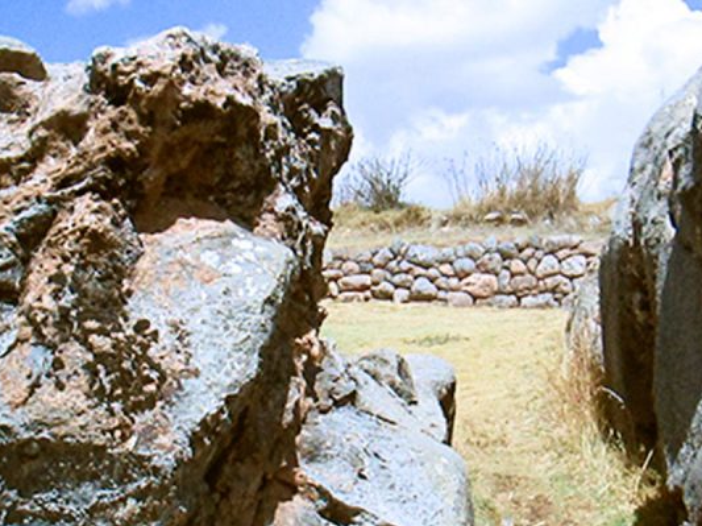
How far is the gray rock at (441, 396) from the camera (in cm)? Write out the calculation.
Endpoints: (430, 354), (443, 442)
Actual span ≈ 33.7 cm
Span in pixels = √((443 − 430)² + (442 − 354)²) = 89 px
Focal length ≈ 990 px
Depth = focal length × actual span / span in pixels = 990 × 33.7 / 89 = 374.9 cm
